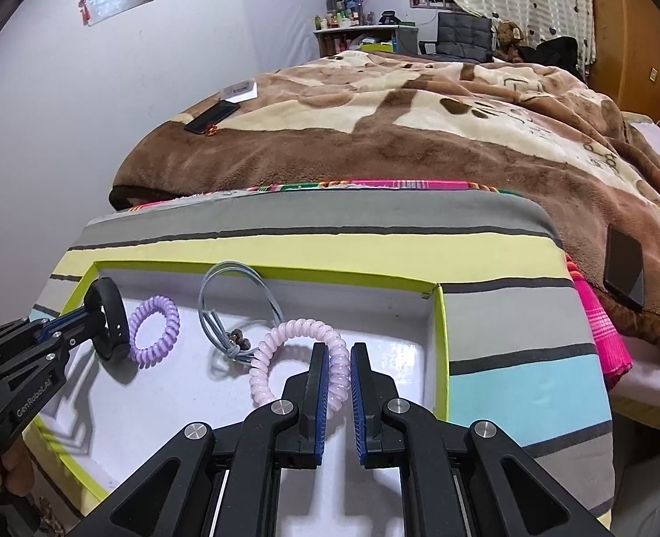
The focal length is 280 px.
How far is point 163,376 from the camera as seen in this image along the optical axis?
0.143 metres

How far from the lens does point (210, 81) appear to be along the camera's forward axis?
50.81 inches

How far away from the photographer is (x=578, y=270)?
0.673 feet

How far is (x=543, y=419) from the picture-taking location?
0.095 meters

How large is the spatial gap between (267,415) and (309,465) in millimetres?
18

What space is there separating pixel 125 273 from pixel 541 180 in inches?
20.78

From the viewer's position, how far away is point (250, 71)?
1.477 m

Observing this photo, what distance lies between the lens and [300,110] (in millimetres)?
592

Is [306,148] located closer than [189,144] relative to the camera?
Yes

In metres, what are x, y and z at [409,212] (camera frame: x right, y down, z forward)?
(0.061, -0.043, 0.207)

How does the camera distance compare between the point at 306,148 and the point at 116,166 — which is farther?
the point at 116,166

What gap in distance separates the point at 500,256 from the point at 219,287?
0.187 metres

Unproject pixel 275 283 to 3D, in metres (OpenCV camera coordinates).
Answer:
(-0.030, 0.008, 0.152)

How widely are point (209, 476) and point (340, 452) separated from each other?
0.244ft

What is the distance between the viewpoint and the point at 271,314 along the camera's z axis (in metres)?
0.163

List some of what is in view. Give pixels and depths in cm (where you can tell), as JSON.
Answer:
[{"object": "black wristband", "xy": [113, 322], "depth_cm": 13.0}, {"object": "purple coil hair tie", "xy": [154, 324]}, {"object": "small charm", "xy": [238, 340], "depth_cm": 14.5}, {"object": "striped cushion", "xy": [512, 304], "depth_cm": 14.2}, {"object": "pale pink coil hair tie", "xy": [289, 340]}]

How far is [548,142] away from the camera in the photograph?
39.1cm

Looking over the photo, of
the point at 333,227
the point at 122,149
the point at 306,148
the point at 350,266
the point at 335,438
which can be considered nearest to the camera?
the point at 335,438
